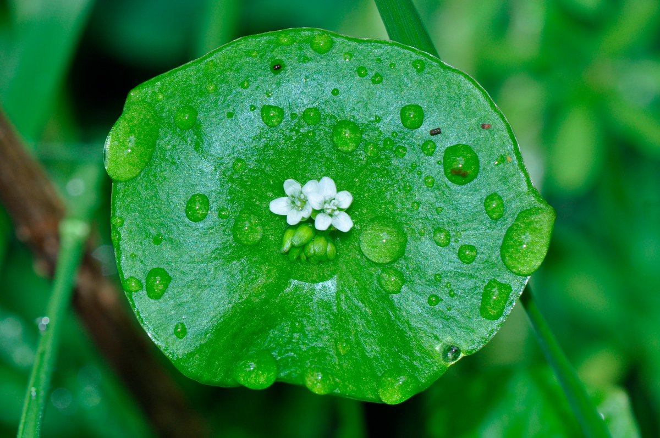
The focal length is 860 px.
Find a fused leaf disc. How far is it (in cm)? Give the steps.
Location: (399, 214)
Edge pixels: (115, 190), (547, 243)
Size in pixels = √((547 - 115)² + (243 - 190)²) = 435 px
Real size ≈ 4.2 cm
Distance from the camera = focal length × real size / size in pixels = 860 × 4.2 / 435 = 8.3 cm
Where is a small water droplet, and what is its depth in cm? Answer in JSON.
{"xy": [527, 240], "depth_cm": 8.1}
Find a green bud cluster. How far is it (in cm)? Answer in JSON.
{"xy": [307, 244], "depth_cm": 8.6}
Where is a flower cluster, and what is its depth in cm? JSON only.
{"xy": [314, 204], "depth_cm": 8.4}
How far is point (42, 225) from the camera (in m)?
0.111
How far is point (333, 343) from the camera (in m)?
0.086
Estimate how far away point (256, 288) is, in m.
0.086
